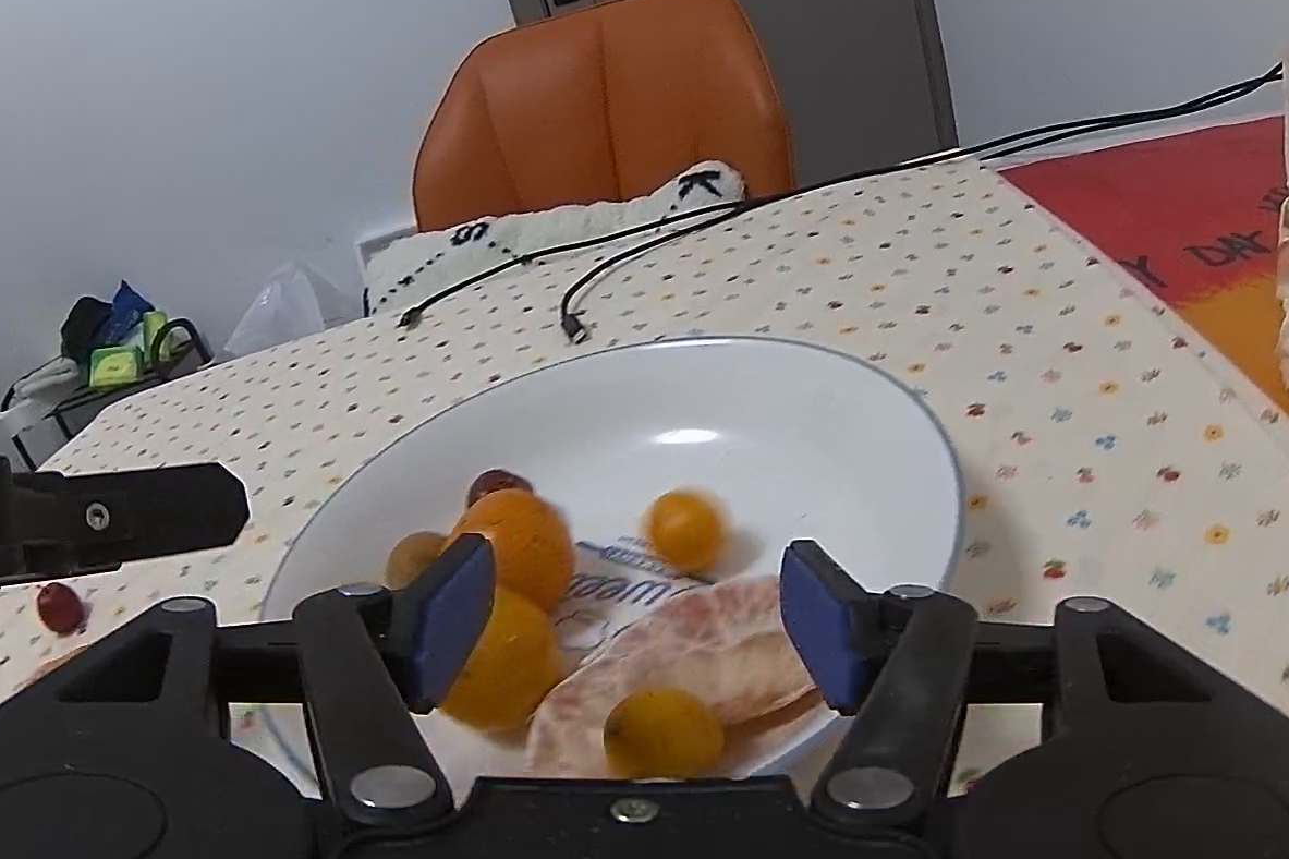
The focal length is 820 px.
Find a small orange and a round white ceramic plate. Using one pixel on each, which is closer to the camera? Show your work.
Small orange: pixel (529, 535), depth ≈ 22.9 cm
Round white ceramic plate: pixel (806, 443), depth ≈ 26.5 cm
Compare the depths: 22.9 < 26.5
Closer: small orange
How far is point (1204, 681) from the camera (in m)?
0.064
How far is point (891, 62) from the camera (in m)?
1.682
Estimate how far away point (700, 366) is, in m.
0.303
